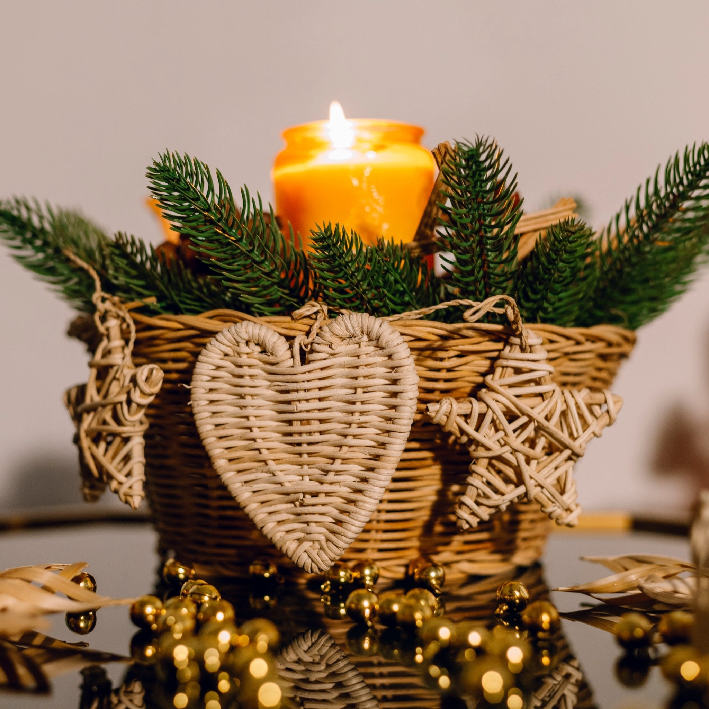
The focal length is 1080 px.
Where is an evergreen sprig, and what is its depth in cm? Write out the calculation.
Position in the image: (231, 234)
Opposite edges: (157, 159), (301, 304)
Size in the image = √((301 - 157)² + (304 - 159)²) = 204 px
True size ≈ 9.5 cm
Depth = focal length · true size / size in the image = 1080 · 9.5 / 204 = 50.3 cm
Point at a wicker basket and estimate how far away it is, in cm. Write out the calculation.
Position in the image: (414, 480)
Opposite edges: (148, 466), (609, 384)
Size in the image = √((609 - 148)² + (466 - 384)²) = 468 px
True size ≈ 23.2 cm
Depth = focal length · true size / size in the image = 1080 · 23.2 / 468 = 53.5 cm
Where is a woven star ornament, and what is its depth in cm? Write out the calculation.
Position in the image: (523, 435)
Opposite edges: (475, 526), (540, 339)
Size in the image = √((540 - 475)² + (526 - 339)²) = 198 px
True size ≈ 9.1 cm
Depth = focal length · true size / size in the image = 1080 · 9.1 / 198 = 49.6 cm
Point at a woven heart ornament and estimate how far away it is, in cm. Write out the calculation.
Position in the image: (306, 427)
Opposite edges: (306, 340), (306, 570)
Size in the image = 570 - 340 = 230 px
True size ≈ 10.5 cm
Depth = focal length · true size / size in the image = 1080 · 10.5 / 230 = 49.3 cm
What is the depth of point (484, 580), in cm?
55.9
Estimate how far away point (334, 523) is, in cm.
49.2
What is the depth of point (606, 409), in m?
0.513
